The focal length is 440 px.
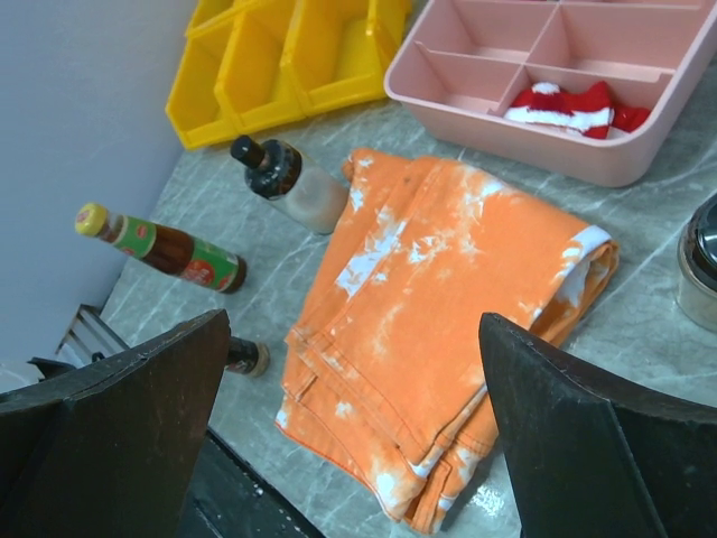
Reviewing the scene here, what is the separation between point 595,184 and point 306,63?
367mm

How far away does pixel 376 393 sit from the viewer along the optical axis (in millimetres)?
374

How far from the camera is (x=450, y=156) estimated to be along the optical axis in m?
0.45

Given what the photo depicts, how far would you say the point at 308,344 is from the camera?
409mm

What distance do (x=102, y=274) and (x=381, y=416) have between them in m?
0.62

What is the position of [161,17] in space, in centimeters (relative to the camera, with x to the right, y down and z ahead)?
(-33.0, -40.2, 70.3)

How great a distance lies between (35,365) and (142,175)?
1.289 feet

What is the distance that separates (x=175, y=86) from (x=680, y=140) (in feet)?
2.12

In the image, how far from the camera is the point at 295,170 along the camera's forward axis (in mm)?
426

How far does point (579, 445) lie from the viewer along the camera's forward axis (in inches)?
3.03

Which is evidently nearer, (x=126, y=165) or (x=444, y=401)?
(x=444, y=401)

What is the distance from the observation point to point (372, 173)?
0.43 m

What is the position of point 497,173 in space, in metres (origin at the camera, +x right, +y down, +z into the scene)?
(0.125, -0.089, 0.418)

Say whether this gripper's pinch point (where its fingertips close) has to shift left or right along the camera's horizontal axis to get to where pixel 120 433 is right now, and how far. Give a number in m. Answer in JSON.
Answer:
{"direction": "left", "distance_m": 0.043}

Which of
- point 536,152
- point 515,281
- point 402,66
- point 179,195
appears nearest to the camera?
point 515,281

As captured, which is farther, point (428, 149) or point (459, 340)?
point (428, 149)

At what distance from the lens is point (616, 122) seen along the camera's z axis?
1.064 ft

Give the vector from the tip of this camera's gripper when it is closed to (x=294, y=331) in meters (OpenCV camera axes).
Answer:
(-0.062, 0.042, 0.262)

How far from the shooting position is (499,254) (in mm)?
345

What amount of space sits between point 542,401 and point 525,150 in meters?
0.32

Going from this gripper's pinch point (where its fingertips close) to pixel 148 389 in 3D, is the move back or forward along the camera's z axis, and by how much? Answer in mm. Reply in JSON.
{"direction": "back", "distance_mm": 52}

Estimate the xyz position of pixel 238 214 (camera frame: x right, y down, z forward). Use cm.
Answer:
(-17.7, -7.2, 60.8)

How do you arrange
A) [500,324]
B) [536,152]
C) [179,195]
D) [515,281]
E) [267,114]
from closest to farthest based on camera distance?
[500,324] < [515,281] < [536,152] < [267,114] < [179,195]

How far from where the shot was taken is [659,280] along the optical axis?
32.0cm

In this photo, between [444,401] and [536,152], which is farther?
[536,152]

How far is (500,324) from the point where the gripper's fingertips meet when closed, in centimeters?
4.9

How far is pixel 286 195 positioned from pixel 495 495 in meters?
0.32
